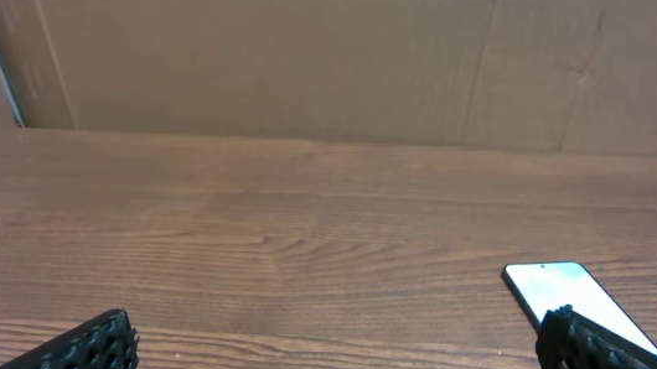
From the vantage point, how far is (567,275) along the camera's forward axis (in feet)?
1.141

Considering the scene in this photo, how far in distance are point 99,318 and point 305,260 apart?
0.976 feet

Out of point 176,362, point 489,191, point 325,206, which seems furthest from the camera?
point 489,191

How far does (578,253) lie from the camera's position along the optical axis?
39.0cm

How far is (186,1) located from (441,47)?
1.150 feet

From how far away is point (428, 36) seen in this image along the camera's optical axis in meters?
0.540

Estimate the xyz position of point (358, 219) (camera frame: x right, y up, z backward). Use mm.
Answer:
(33, -38, -435)

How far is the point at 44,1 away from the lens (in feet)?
1.857

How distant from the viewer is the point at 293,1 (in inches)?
20.99

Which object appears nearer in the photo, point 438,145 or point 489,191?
point 489,191

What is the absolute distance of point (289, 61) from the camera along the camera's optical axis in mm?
573

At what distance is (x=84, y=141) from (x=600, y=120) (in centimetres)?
76.4

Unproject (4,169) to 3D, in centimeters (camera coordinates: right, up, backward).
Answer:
(-42.5, 2.0, -52.5)

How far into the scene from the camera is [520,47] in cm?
53.7

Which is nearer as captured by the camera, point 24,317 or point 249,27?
point 24,317

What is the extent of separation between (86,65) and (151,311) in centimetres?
45.7

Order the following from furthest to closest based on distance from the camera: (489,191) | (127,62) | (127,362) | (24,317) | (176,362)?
(127,62) > (489,191) > (24,317) > (176,362) > (127,362)

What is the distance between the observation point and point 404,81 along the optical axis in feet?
1.876

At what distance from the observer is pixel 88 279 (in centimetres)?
35.0

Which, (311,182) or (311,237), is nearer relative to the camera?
(311,237)

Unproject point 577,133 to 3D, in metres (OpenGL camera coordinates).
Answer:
(0.366, 0.076, -0.589)

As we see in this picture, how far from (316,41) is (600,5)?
364 mm

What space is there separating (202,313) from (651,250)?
431 mm
